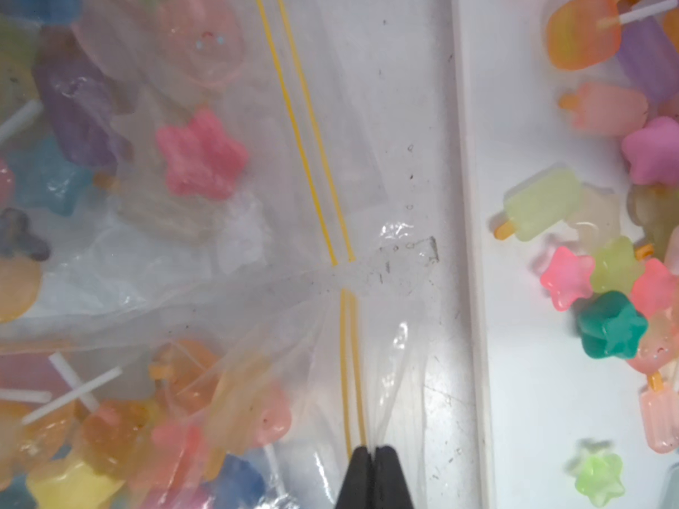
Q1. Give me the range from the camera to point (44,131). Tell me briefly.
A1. The camera sees point (44,131) at a depth of 11.1 cm.

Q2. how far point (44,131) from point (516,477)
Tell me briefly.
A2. The distance separating point (44,131) and point (516,477) is roughly 19.0 cm.

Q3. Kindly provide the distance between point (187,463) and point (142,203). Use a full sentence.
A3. The segment joining point (187,463) and point (142,203) has a length of 7.6 cm.

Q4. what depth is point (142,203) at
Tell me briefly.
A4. Along the camera's viewing axis, point (142,203) is 11.8 cm out.

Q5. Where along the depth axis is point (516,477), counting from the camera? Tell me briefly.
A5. From the lens, point (516,477) is about 14.2 cm away.

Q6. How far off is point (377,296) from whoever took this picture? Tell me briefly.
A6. The camera depth at point (377,296) is 13.2 cm.

